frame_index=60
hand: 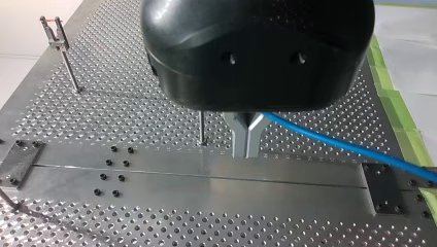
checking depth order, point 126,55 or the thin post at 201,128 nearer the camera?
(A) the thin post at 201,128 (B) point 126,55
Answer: (A)
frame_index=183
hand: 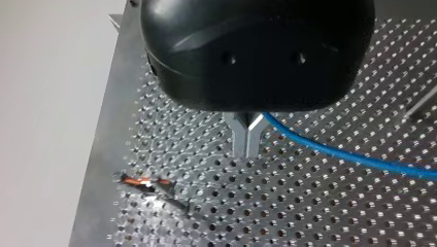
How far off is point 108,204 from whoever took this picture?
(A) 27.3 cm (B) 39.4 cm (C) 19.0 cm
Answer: (B)
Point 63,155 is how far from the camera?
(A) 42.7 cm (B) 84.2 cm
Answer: (A)
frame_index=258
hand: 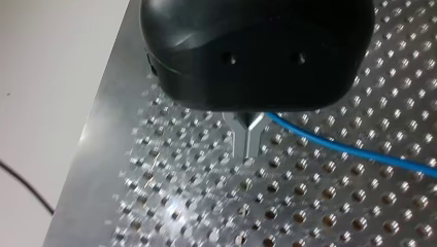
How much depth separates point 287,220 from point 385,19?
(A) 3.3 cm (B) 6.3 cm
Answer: (B)
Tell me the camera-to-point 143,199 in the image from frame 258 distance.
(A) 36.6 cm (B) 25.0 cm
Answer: (B)
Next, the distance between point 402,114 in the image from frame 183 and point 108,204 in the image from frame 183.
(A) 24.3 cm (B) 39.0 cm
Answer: (B)
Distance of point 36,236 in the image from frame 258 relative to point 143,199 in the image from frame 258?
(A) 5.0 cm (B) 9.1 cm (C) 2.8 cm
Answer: (B)
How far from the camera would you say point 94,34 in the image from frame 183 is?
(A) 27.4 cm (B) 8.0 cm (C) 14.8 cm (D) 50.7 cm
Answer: (D)
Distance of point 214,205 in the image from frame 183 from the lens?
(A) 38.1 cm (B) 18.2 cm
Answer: (A)
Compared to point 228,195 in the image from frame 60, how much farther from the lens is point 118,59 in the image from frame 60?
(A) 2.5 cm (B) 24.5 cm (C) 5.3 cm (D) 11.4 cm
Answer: (B)
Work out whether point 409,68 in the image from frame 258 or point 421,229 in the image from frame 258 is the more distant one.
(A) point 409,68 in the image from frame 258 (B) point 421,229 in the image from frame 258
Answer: (A)
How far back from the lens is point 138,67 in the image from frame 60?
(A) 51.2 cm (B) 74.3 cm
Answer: (B)
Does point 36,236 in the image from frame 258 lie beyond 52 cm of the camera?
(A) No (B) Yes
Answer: (A)
